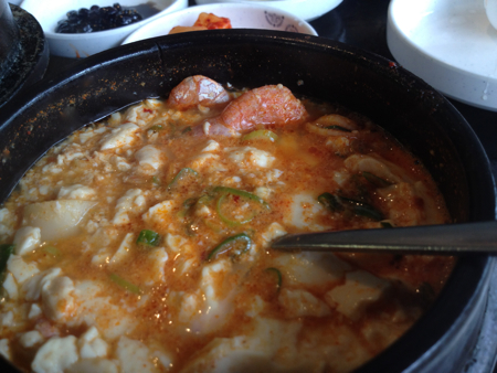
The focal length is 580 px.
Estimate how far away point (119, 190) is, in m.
0.199
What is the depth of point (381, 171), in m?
0.197
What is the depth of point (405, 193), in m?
0.188
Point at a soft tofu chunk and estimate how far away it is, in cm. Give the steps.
Pixel: (312, 268)
Endpoints: (274, 265), (349, 269)
Span in the image = √((349 − 274)² + (269 − 265)²) = 75 px
True span ≈ 2.2 cm
Distance from the camera = focal length × true span ÷ span in the image = 580 × 2.2 ÷ 75 = 17.0 cm
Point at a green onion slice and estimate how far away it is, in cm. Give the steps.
Pixel: (349, 205)
Endpoints: (318, 196), (382, 215)
Span in the image = √((382 − 318)² + (215 − 196)²) = 67 px
True span ≈ 2.2 cm
Distance from the camera = focal length × true span ÷ span in the image = 580 × 2.2 ÷ 67 = 19.0 cm
